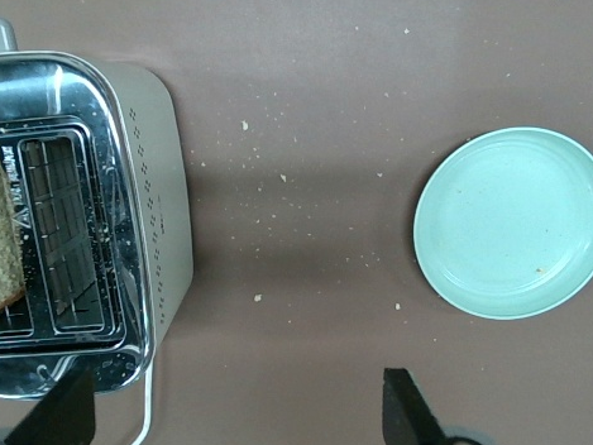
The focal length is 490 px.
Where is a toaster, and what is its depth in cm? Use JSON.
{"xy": [80, 130], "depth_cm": 31.6}
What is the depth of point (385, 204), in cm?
50.7
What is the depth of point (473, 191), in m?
0.50
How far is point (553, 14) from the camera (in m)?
0.46
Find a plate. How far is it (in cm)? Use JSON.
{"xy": [515, 223], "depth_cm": 50.3}
